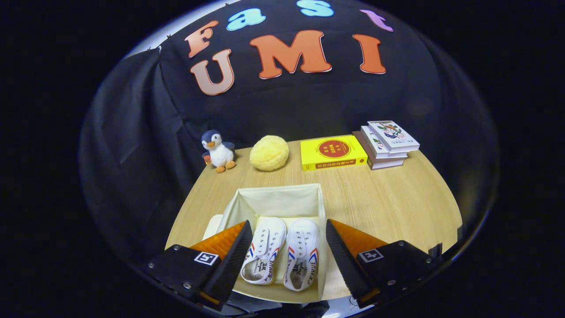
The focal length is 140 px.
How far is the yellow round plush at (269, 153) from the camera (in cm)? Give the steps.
Real size ≈ 15.3 cm
Edge pixels: (250, 151), (289, 155)
Apparent size = √((289 - 250)² + (155 - 151)²) = 39 px
Depth = focal length · real size / apparent size = 140 · 15.3 / 39 = 54.9 cm
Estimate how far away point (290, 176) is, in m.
0.551
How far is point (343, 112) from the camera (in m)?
0.686
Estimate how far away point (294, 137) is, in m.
0.822
